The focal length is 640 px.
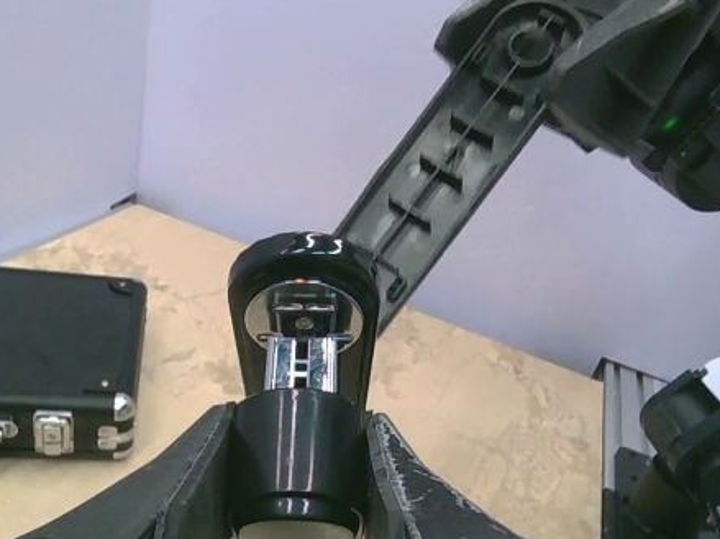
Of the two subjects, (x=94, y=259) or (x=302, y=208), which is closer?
(x=94, y=259)

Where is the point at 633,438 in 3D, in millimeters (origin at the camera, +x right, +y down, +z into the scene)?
(307, 190, 714)

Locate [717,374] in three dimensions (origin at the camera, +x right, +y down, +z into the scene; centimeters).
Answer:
(29.4, 8.7, 52.9)

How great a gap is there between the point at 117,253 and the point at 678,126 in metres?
0.660

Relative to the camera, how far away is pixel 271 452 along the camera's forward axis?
0.116 metres

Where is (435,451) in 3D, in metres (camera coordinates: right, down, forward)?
(0.074, 0.178, 0.617)

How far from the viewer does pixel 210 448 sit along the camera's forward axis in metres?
0.111

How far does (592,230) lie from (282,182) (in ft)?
1.376

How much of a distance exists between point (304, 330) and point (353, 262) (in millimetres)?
19

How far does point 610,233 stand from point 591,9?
21.68 inches

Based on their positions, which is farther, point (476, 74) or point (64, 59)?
point (64, 59)

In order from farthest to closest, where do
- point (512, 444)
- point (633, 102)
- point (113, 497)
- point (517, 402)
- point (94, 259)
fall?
point (94, 259)
point (517, 402)
point (512, 444)
point (633, 102)
point (113, 497)

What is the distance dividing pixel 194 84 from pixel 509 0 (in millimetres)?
727

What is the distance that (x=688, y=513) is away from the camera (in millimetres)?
546

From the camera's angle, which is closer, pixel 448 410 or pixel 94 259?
pixel 448 410

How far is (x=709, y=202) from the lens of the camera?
0.394 m

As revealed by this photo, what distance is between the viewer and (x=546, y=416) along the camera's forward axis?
0.718 m

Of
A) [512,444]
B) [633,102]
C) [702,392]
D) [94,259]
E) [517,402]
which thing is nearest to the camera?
[633,102]

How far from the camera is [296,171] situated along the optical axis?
0.906 metres

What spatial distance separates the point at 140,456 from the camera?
0.519 meters

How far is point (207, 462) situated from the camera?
10.4cm

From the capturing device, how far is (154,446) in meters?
0.533

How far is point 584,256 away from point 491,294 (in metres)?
0.128
